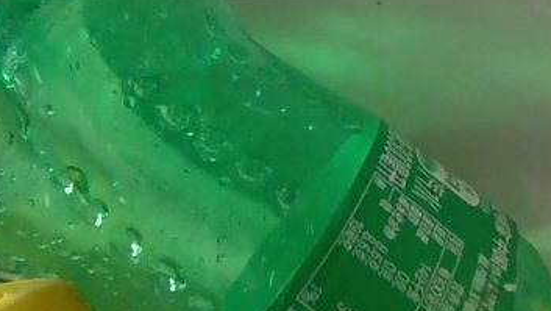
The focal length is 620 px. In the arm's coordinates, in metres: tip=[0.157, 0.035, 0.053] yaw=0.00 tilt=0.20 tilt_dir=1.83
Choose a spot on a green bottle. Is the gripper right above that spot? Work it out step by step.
Green bottle: at (225, 224)
Spot straight below the gripper: (376, 295)
Offset right in the picture ≈ -0.018 m
Offset up in the picture ≈ 0.019 m
Picture right, in the arm's axes = (cos(yaw), sin(yaw)) = (cos(0.00), sin(0.00)) = (1.000, 0.000)
Picture up, in the arm's axes = (-sin(yaw), cos(yaw)) = (0.000, 1.000)
Move = offset right × picture right + offset up × picture up = -0.018 × (1.000, 0.000) + 0.019 × (0.000, 1.000) = (-0.018, 0.019) m
Goal = tip + move = (0.157, 0.035) + (-0.018, 0.019) = (0.139, 0.054) m
Length of the move = √((-0.018)² + 0.019²) = 0.026 m
Lined up (within 0.02 m)? 0.026 ≥ 0.02, so no
